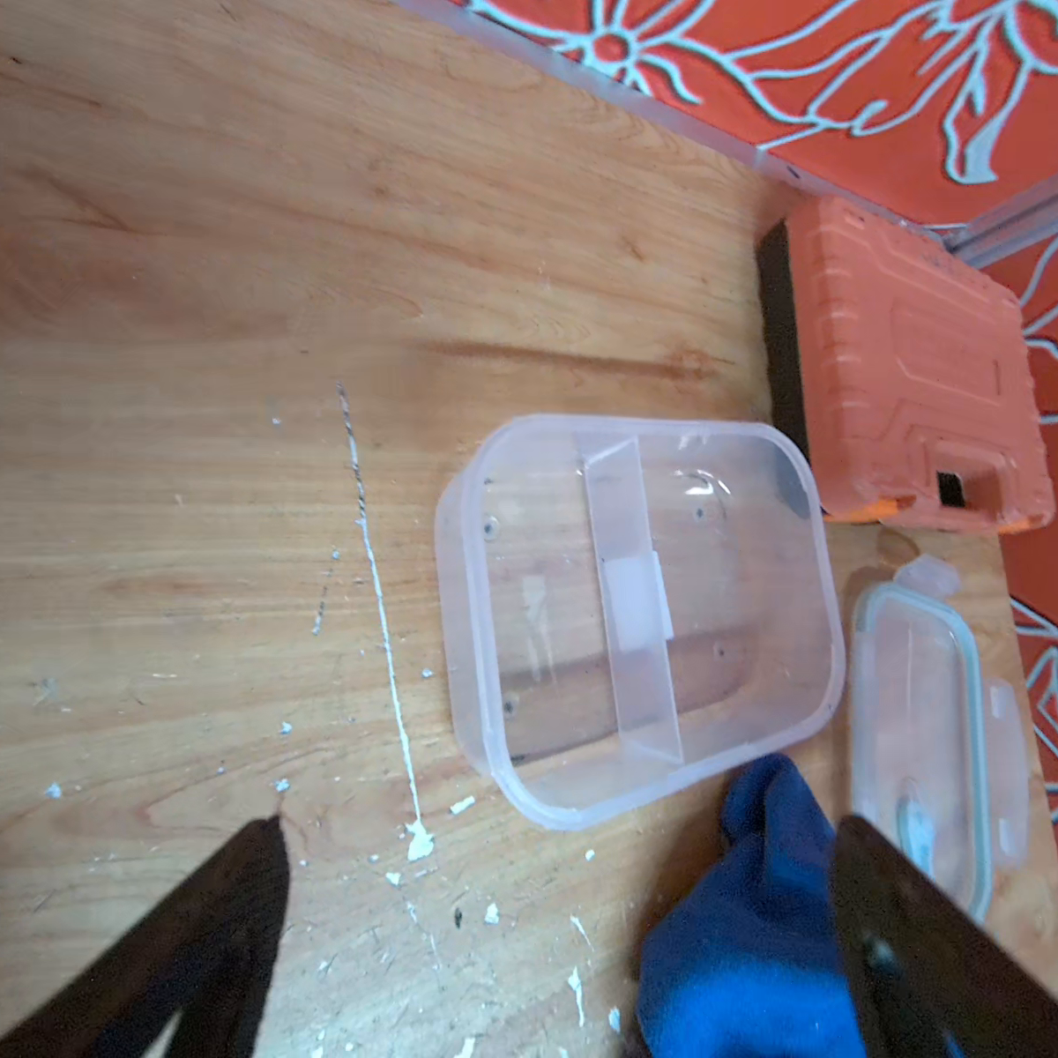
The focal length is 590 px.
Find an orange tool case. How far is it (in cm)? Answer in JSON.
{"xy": [902, 365], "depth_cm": 38.1}
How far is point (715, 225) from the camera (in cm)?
39.5
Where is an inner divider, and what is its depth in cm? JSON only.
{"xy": [637, 614], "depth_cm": 30.6}
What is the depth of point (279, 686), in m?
0.22
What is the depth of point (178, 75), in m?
0.23
